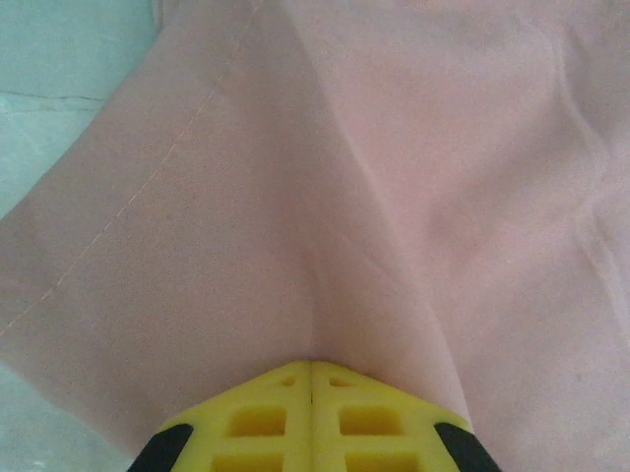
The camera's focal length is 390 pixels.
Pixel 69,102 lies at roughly 88 mm from the camera.
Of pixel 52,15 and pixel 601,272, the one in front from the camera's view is pixel 52,15.
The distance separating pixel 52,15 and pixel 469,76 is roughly 102 mm.
